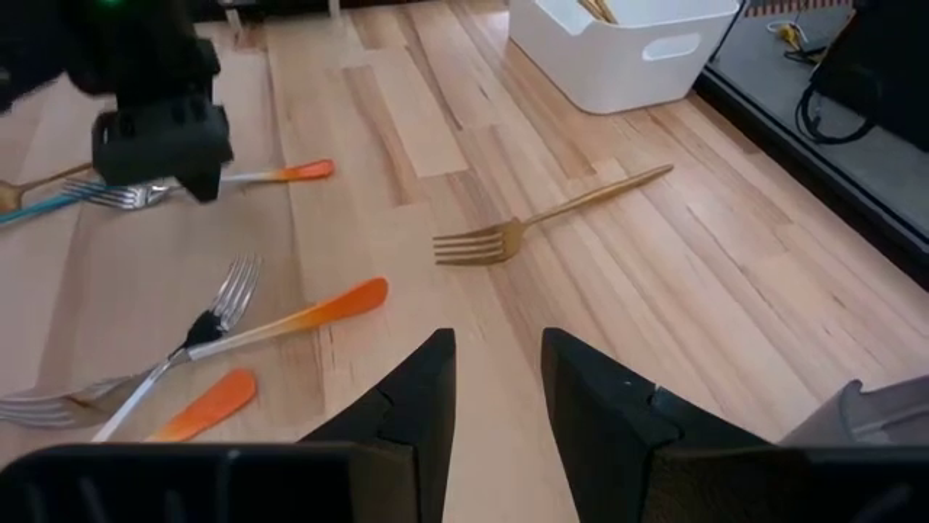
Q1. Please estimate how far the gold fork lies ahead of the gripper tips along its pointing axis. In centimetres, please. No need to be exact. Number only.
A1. 19

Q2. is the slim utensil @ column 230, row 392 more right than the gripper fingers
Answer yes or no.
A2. no

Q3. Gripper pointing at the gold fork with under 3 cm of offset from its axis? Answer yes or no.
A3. no

